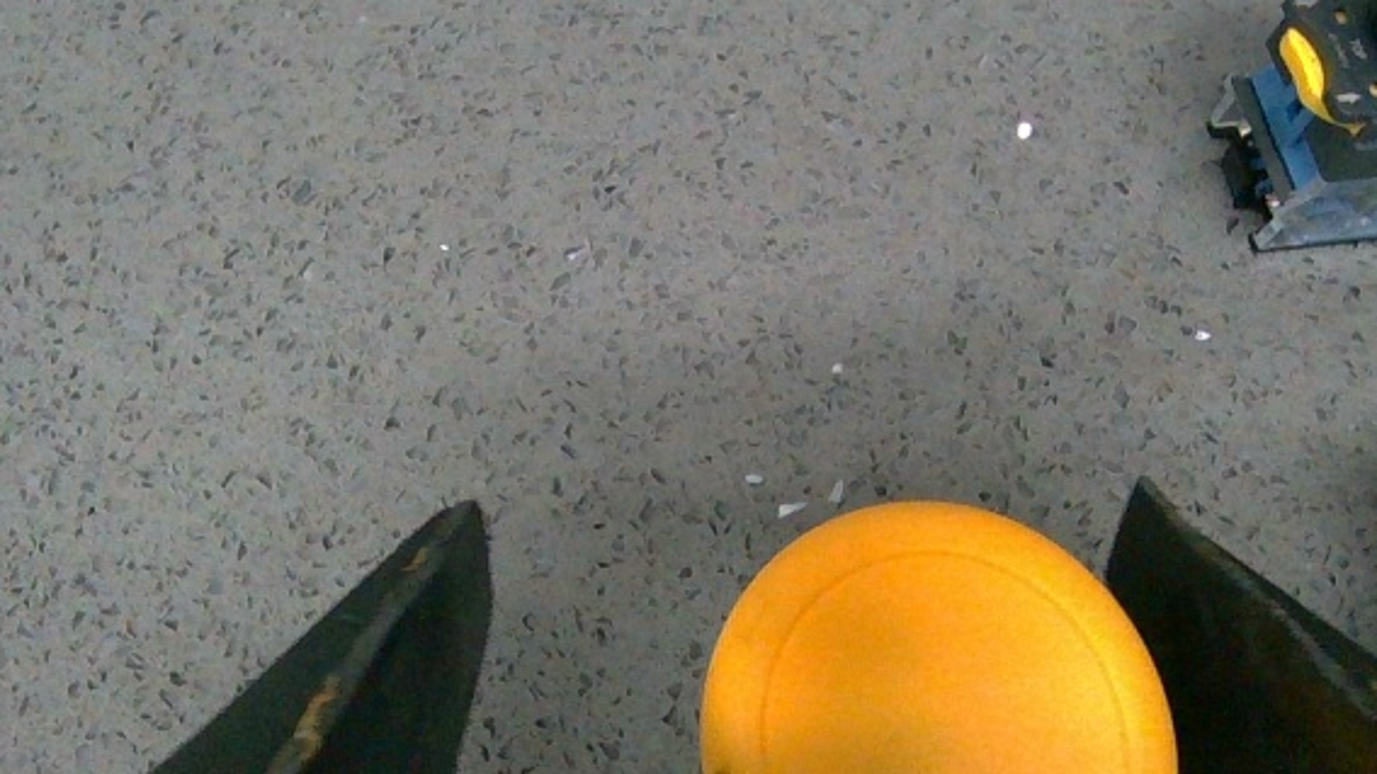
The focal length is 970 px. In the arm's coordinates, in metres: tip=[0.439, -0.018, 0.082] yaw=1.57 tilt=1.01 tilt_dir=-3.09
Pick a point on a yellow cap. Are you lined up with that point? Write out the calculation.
Yellow cap: at (941, 707)
Where the gripper would land if lowered straight down: (781, 608)
Gap right in the image: about 0.010 m
Gap up in the image: about -0.023 m
Image right, in the arm's axes = (cos(yaw), sin(yaw)) = (cos(1.57), sin(1.57)) = (0.001, 1.000)
Image up, in the arm's axes = (-sin(yaw), cos(yaw)) = (-1.000, 0.001)
Move = gap right * image right + gap up * image up = 0.010 * (0.001, 1.000) + (-0.023) * (-1.000, 0.001) = (0.023, 0.010) m
New position = tip + move = (0.439, -0.018) + (0.023, 0.010) = (0.462, -0.008) m
Distance to move = sqrt(0.023^2 + 0.010^2) = 0.025 m
Lined up (within 0.02 m)? 0.025 >= 0.02, so no
